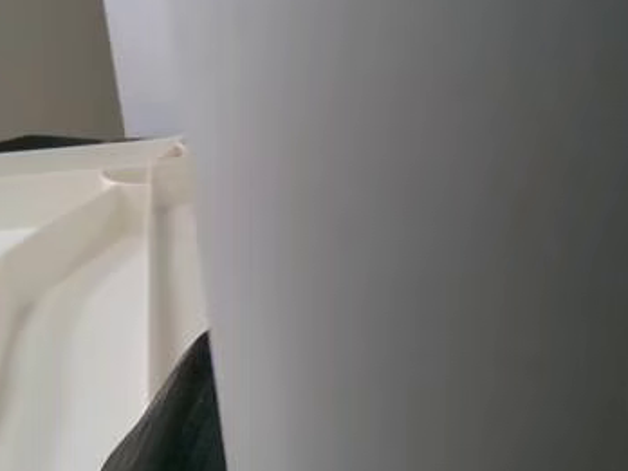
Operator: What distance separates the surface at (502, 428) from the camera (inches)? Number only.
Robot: 2.0
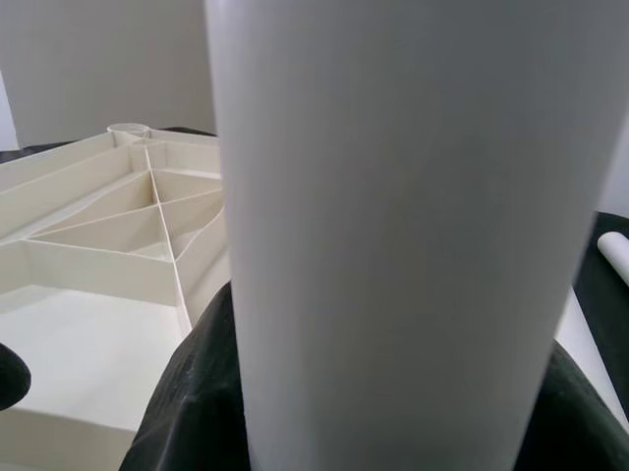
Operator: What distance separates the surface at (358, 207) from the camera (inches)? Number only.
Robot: 1.9
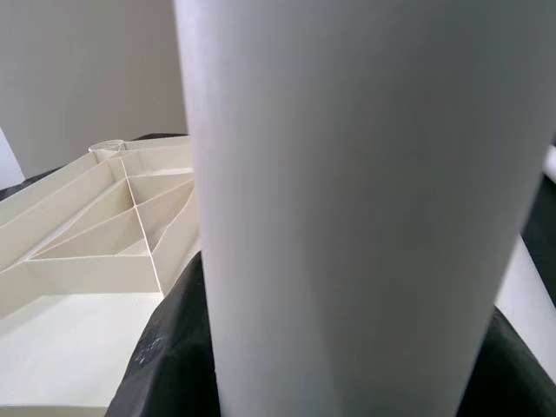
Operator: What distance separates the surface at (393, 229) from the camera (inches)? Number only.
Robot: 1.9
